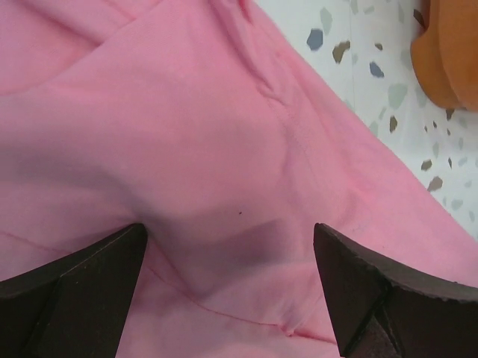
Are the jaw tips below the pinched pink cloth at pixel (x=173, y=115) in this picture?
yes
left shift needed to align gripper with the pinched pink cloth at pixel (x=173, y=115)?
yes
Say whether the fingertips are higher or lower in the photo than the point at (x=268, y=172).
lower
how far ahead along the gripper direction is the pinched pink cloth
0.038 m
